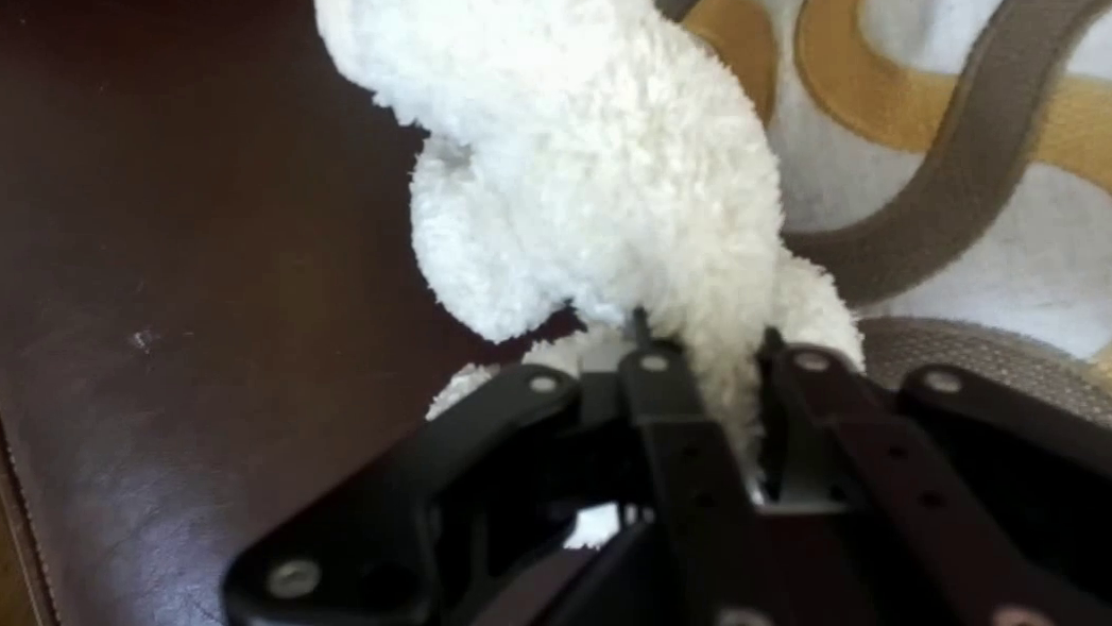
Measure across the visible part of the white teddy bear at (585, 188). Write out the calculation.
Physical size ≈ 8.0 cm
Edges: (433, 293), (739, 83)
Size in the image = √((739 - 433)² + (293 - 83)²) = 371 px
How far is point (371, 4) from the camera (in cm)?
15.0
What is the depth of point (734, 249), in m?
0.145
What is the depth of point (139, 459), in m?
0.293
